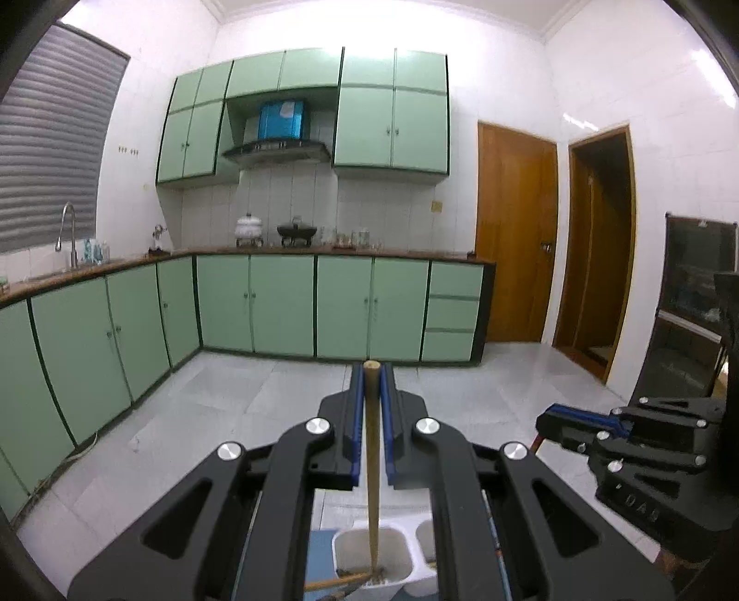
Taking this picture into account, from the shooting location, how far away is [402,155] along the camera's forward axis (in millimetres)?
1727

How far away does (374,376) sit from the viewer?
0.116m

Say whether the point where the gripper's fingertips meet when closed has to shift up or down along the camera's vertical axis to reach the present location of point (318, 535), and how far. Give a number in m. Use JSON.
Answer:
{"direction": "down", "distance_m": 0.296}

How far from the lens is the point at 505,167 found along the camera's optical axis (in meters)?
2.160

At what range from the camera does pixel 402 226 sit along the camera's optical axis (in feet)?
7.523

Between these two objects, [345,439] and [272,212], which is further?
[272,212]

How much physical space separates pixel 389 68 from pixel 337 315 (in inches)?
73.42

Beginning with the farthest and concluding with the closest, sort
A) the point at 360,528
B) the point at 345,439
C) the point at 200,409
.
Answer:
the point at 200,409 > the point at 360,528 > the point at 345,439

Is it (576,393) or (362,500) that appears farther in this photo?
(576,393)

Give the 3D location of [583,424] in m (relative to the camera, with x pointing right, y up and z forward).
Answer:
(0.114, -0.065, 0.110)

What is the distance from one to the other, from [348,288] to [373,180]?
978 millimetres

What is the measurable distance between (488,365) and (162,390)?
2.323 meters

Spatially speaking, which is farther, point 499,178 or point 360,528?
point 499,178

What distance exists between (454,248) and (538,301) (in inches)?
41.20

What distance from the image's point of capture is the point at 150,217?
1.759 meters

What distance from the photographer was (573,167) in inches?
78.11

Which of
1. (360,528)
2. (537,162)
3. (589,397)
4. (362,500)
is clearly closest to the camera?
(360,528)

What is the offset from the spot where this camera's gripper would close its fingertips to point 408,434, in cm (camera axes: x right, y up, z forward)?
(1.2, -0.6, -5.0)

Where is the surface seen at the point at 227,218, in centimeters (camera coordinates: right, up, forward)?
(-130.6, 75.9, 225.1)

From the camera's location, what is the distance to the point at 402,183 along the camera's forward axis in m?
2.209

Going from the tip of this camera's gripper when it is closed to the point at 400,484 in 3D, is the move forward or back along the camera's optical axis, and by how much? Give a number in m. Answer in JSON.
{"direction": "back", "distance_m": 0.064}

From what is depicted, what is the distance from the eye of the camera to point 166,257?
146.7 centimetres

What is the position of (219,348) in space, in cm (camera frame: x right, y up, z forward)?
(-118.7, -35.4, 196.8)

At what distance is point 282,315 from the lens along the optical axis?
1902 mm

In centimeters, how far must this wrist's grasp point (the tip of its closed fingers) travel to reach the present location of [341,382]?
170.2

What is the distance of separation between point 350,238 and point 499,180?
1474mm

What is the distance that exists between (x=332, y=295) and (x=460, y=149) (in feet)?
5.489
